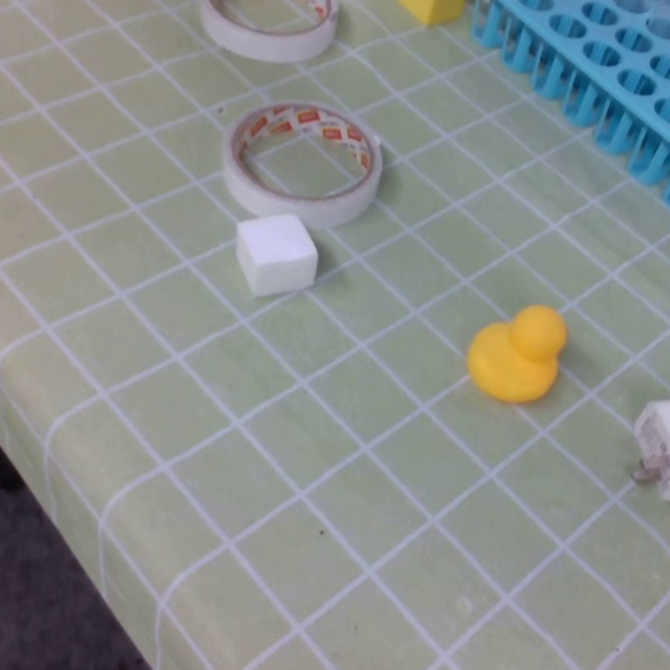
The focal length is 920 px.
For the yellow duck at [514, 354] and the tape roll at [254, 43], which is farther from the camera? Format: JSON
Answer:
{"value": "tape roll"}
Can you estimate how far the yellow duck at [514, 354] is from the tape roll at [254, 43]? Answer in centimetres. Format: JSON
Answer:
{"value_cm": 28.8}
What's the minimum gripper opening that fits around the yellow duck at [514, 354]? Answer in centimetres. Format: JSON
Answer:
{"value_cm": 5.2}
